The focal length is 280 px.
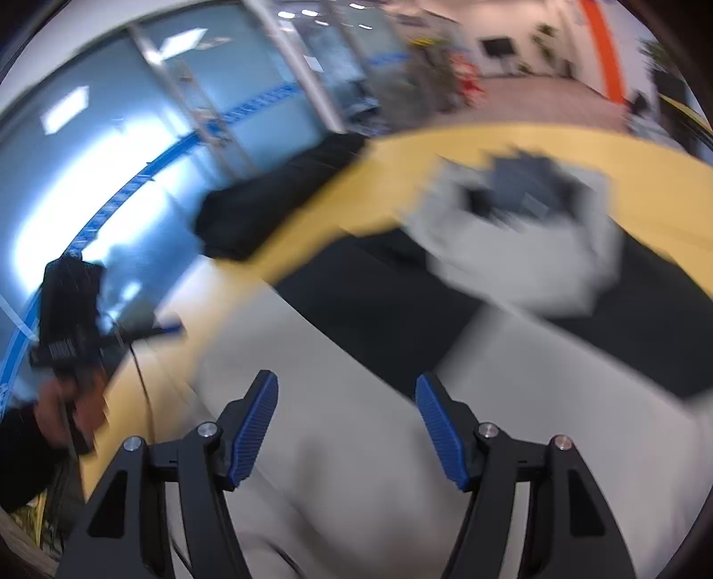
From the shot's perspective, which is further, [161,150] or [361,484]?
[161,150]

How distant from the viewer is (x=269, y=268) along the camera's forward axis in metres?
0.41

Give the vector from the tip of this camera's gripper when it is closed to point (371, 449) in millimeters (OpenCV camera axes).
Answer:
(16, 49, 16)

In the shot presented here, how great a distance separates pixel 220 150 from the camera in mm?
1348

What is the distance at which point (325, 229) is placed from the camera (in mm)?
419

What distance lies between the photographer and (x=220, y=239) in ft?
1.65

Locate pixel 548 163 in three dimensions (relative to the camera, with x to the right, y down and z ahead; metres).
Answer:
(0.248, -0.169, 0.228)

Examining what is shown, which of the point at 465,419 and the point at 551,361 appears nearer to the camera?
the point at 465,419

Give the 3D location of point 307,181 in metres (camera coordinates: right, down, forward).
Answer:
(-0.070, -0.246, 0.510)

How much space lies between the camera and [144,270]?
1.22 m

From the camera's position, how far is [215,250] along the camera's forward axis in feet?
1.77

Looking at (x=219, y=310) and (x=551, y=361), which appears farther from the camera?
(x=219, y=310)

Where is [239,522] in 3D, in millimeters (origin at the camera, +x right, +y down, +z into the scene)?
(-81, 171, 153)

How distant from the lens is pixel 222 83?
1198 mm

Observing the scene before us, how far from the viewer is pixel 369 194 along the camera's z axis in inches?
17.30

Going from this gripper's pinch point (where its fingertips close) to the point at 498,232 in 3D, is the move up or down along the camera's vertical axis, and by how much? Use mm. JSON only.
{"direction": "up", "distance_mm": 106}

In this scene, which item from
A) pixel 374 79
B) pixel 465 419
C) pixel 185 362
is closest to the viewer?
pixel 465 419

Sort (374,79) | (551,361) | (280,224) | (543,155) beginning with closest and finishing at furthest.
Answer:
(551,361)
(543,155)
(280,224)
(374,79)

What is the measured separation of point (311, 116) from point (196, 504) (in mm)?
2312

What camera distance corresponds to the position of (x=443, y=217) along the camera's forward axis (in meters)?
0.26

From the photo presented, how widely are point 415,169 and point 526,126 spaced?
320mm

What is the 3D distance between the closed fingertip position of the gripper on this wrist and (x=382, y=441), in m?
0.05

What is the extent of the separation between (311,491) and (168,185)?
5.330 ft

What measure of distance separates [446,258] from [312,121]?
2118 millimetres

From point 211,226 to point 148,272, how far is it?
3.465 feet

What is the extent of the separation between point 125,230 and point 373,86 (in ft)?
8.55

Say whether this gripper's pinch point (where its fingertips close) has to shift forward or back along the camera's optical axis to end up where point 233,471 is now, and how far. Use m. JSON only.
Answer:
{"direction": "back", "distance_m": 0.068}
